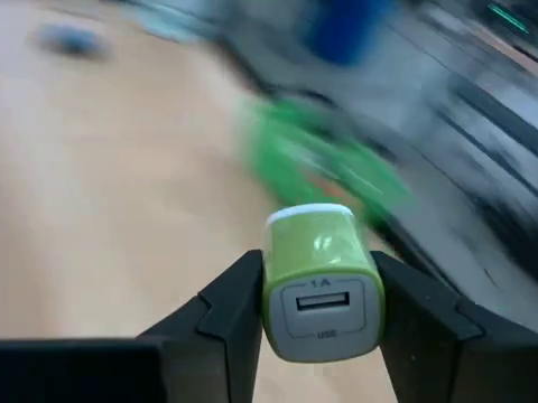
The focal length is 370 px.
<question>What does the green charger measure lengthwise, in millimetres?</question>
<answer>41</answer>
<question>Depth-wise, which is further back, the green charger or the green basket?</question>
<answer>green basket</answer>
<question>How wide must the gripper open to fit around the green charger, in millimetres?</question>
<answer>26</answer>
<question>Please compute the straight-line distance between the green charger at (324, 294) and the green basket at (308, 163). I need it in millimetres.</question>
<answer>270</answer>
